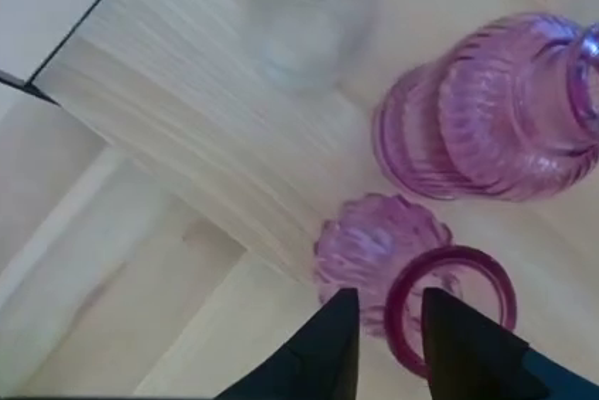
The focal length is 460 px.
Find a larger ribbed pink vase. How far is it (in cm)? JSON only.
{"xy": [510, 108], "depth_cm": 12.6}
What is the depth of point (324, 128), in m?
0.222
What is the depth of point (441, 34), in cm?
22.9
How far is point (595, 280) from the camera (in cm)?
25.6
